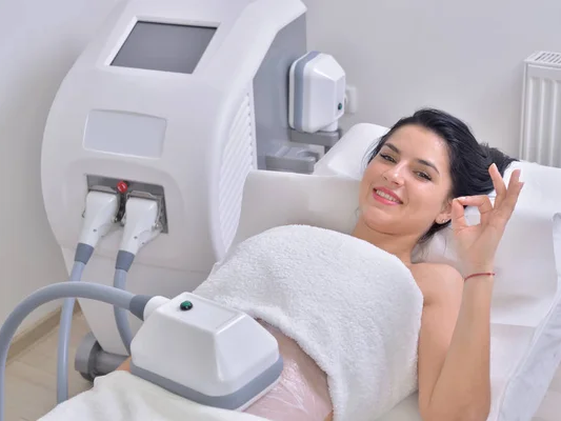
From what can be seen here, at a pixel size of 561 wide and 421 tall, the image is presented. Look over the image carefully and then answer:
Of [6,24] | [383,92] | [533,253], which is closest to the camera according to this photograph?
[533,253]

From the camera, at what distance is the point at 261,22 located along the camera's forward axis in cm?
198

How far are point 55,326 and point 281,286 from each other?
1117mm

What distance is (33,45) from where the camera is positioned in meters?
2.20

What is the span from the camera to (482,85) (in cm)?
236

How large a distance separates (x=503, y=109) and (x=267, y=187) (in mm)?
808

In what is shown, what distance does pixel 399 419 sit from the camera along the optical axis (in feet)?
5.01

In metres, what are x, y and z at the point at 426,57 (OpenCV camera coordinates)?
(0.40, -0.42, 2.42)

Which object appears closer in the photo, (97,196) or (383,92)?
(97,196)

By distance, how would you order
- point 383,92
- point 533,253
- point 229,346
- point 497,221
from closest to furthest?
point 229,346
point 497,221
point 533,253
point 383,92

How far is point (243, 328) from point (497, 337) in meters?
0.63

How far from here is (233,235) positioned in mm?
2015

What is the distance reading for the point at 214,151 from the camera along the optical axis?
5.99 feet

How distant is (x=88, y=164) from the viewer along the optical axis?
1912 mm

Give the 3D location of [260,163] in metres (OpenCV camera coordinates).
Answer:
(-0.05, -0.11, 2.13)

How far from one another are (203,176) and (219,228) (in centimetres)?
14

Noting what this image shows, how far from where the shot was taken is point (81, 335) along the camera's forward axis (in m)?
2.42

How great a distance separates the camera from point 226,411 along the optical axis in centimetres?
125

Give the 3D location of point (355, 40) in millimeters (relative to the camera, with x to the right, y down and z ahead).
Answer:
(213, -485, 2510)

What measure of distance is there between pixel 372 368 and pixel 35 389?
107cm

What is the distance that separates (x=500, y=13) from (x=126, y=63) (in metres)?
0.97

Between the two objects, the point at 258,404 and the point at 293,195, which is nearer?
the point at 258,404

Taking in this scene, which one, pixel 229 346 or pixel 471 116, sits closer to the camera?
pixel 229 346
